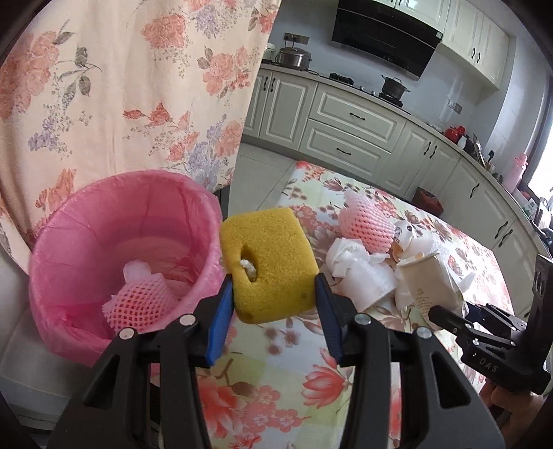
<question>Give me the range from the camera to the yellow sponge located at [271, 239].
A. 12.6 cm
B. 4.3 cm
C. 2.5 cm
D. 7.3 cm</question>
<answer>A</answer>
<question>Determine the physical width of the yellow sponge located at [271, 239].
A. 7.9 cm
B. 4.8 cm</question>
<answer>B</answer>
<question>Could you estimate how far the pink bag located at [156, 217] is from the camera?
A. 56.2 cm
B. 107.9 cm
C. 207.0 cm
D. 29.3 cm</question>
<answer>D</answer>
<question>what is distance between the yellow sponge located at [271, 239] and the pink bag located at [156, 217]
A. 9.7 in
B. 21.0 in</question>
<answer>A</answer>
